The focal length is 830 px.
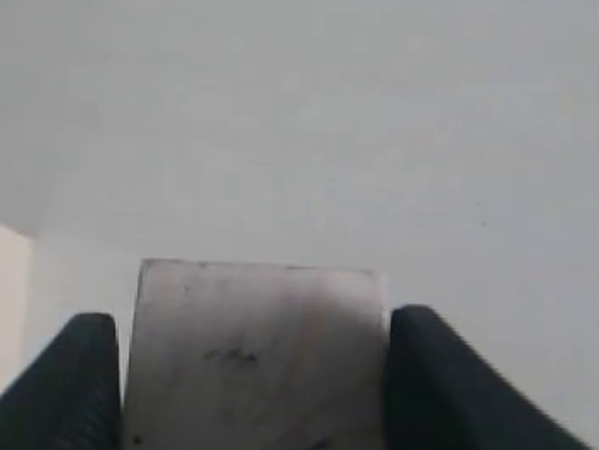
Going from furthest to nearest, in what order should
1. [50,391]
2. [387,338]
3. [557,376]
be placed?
[557,376] → [387,338] → [50,391]

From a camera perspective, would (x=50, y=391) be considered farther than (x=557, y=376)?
No

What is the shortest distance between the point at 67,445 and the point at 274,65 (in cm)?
27.5

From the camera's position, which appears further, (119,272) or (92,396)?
(119,272)

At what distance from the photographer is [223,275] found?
0.114 metres

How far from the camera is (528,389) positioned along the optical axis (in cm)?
32.5

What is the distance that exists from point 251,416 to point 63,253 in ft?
0.821

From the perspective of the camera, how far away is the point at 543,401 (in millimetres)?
324

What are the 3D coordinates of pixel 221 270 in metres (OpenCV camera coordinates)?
(-0.011, 0.006, 0.115)

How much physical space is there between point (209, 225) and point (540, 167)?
13.3cm

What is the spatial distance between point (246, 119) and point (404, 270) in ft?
0.288

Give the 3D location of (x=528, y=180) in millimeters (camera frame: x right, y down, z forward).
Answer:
(90, -18, 339)

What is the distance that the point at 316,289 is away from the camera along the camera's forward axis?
0.378ft

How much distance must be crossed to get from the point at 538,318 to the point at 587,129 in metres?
0.078

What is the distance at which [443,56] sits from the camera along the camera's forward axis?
1.140 feet

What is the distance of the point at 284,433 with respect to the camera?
0.086 meters

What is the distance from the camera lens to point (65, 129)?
344mm

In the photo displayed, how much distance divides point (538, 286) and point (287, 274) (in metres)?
0.236

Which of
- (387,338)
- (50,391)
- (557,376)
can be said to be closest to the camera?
(50,391)

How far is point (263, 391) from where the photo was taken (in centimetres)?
9.8

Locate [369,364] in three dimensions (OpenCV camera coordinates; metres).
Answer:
(0.009, 0.018, 0.114)

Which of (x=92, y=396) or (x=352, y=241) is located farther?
(x=352, y=241)

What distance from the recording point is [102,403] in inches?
4.15
